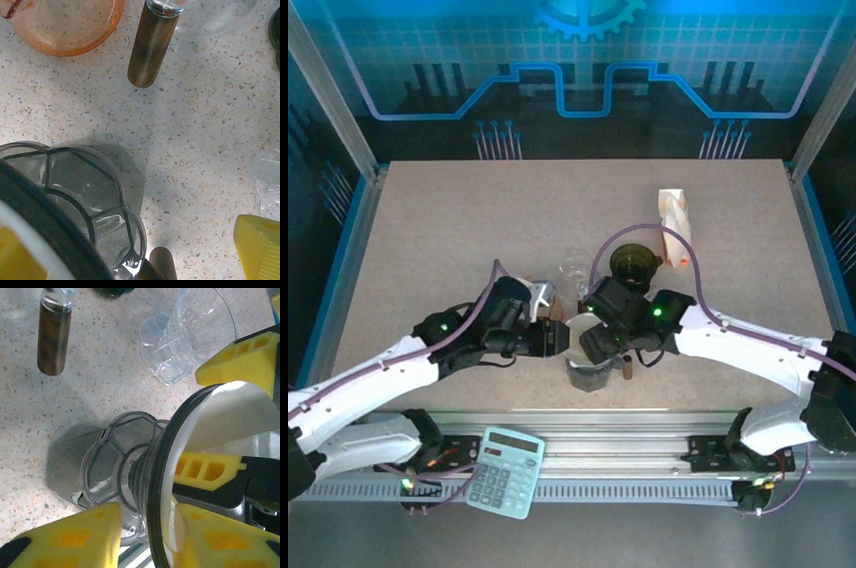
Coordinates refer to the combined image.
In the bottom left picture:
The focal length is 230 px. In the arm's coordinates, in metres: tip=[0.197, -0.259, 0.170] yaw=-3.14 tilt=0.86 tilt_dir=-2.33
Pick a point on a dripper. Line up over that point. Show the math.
Dripper: at (106, 472)
Where the gripper would land: (147, 515)
Offset right in the image ~ 0.013 m, after correcting for the viewing angle (in raw pixels, the point is left of the landing spot)
Offset up in the image ~ 0.013 m
Image right, in the arm's axes = (cos(yaw), sin(yaw)) = (cos(-3.14), sin(-3.14)) = (-1.000, -0.002)
Image up, in the arm's axes = (-sin(yaw), cos(yaw)) = (0.002, -1.000)
Move = offset right * image right + offset up * image up = 0.013 * (-1.000, -0.002) + 0.013 * (0.002, -1.000) = (-0.013, -0.013) m
Target = tip + move = (0.197, -0.259) + (-0.013, -0.013) = (0.184, -0.272) m
Distance to move = sqrt((-0.013)**2 + (-0.013)**2) = 0.018 m
Lined up before the move (within 0.02 m)? 0.018 < 0.02, so yes
